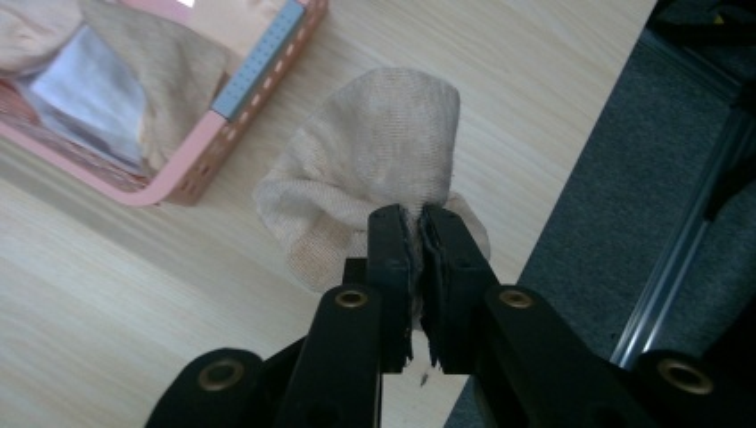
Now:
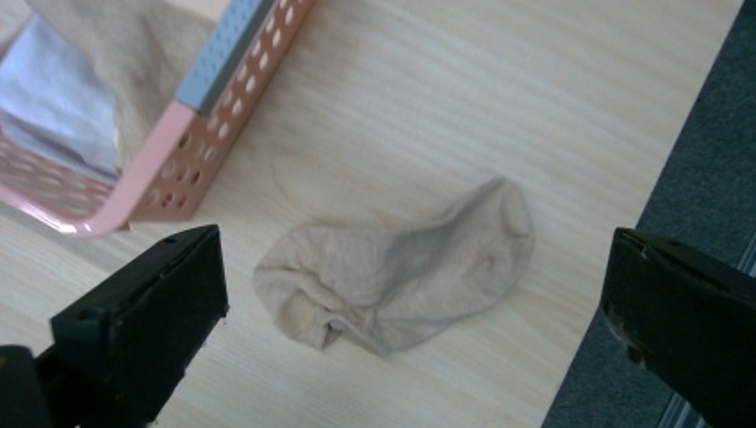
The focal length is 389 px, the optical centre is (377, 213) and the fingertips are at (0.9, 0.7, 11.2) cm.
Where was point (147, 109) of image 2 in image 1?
[176, 113]
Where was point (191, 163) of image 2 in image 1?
[206, 158]
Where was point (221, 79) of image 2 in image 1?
[246, 97]
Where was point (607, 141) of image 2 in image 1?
[524, 165]
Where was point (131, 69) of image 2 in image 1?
[167, 81]
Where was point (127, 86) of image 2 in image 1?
[164, 94]
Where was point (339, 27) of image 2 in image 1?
[326, 61]
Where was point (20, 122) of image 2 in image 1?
[60, 114]
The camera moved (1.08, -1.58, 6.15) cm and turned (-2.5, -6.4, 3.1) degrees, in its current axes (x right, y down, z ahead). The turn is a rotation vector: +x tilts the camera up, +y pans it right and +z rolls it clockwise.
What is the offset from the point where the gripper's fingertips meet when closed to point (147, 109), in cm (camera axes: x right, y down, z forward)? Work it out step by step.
Match in image 1: (176, 113)
Lens distortion: small
With the camera's turn undone = (176, 113) rotated by (2.5, 6.4, -3.1) degrees = (221, 110)
Parallax in x = 221 - 147 = 74 px
Pixels from centre = 221 - 377 = -156 px
Depth = (focal length × move right - pixels from centre × move ahead) / parallax = (389 × 1.08 - (-156) × 6.15) / 74 = (420.12 - (-959.4)) / 74 = 1379.52 / 74 = 18.6 cm
Right of the camera = (x - centre x) × depth / focal length = (147 - 377) × 18.6 / 389 = -11.0 cm
Down from the camera = (y - centre y) × depth / focal length = (109 - 213) × 18.6 / 389 = -5.0 cm
From the fingertips = (right, down, depth) - fingertips = (-11.0, -5.0, 18.6) - (0.9, 0.7, 11.2) = (-11.9, -5.7, 7.4) cm
Between the fingers? no
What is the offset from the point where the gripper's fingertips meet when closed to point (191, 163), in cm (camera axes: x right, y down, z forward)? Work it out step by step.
Match in image 1: (206, 158)
Lens distortion: small
With the camera's turn undone = (206, 158) rotated by (2.5, 6.4, -3.1) degrees = (252, 151)
Parallax in x = 252 - 191 = 61 px
Pixels from centre = 252 - 377 = -125 px
Depth = (focal length × move right - pixels from centre × move ahead) / parallax = (389 × 1.08 - (-125) × 6.15) / 61 = (420.12 - (-768.75)) / 61 = 1188.87 / 61 = 19.5 cm
Right of the camera = (x - centre x) × depth / focal length = (191 - 377) × 19.5 / 389 = -9.3 cm
Down from the camera = (y - centre y) × depth / focal length = (163 - 213) × 19.5 / 389 = -2.5 cm
From the fingertips = (right, down, depth) - fingertips = (-9.3, -2.5, 19.5) - (0.9, 0.7, 11.2) = (-10.2, -3.2, 8.3) cm
Between the fingers? no
